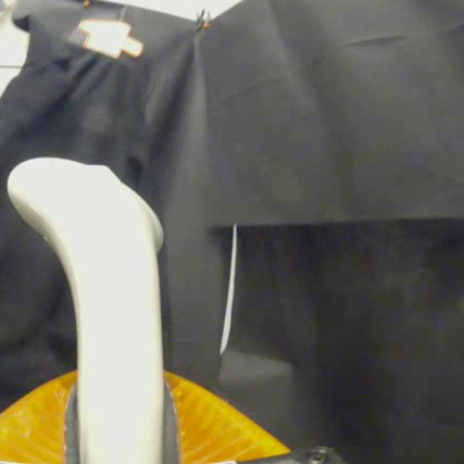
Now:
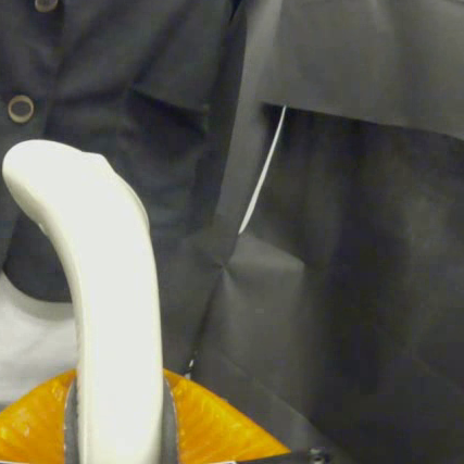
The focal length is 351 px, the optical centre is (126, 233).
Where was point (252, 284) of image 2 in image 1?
[244, 393]
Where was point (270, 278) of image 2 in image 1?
[260, 385]
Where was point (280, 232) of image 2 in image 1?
[261, 341]
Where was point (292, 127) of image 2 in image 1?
[247, 240]
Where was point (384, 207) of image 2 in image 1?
[354, 302]
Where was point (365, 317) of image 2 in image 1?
[363, 405]
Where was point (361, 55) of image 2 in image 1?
[293, 151]
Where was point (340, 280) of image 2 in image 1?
[330, 378]
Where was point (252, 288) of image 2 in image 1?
[245, 397]
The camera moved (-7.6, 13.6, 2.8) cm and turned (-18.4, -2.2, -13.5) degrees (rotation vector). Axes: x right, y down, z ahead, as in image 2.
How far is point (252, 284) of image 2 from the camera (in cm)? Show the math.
Match in image 1: (244, 393)
Lens distortion: too large to triangulate
Estimated depth ≈ 94.2 cm
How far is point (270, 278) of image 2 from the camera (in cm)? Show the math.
Match in image 1: (260, 385)
Lens distortion: too large to triangulate
Estimated depth ≈ 88.4 cm
